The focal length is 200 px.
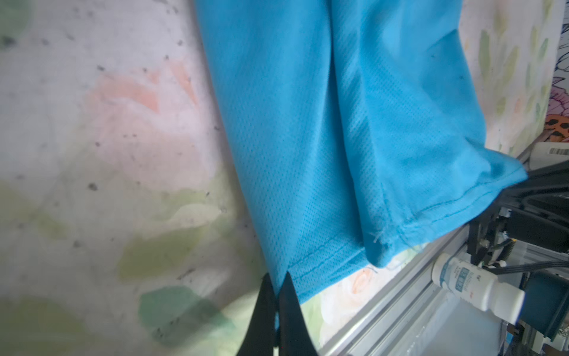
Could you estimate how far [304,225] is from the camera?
0.104 meters

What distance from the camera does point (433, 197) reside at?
0.116 metres

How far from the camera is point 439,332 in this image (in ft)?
0.865

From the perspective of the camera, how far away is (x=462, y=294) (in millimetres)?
202

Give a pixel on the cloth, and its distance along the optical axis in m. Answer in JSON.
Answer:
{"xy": [501, 170], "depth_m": 0.136}

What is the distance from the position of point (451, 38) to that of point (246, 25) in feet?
0.517

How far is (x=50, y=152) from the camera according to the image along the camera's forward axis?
0.060 m

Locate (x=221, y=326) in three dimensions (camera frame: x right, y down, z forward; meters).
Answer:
(-0.027, 0.071, 0.098)

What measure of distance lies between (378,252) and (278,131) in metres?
0.075

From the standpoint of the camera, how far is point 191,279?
3.43 inches

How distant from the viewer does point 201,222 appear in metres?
0.085

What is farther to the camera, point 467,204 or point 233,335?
point 467,204

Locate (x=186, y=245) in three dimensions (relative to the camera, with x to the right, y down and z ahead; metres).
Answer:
(-0.038, 0.029, 0.084)

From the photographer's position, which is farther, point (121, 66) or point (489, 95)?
point (489, 95)

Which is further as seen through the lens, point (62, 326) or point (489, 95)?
point (489, 95)

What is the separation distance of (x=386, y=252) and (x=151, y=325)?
0.357ft

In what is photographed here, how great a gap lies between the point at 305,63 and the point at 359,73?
0.026m

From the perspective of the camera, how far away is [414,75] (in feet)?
0.419
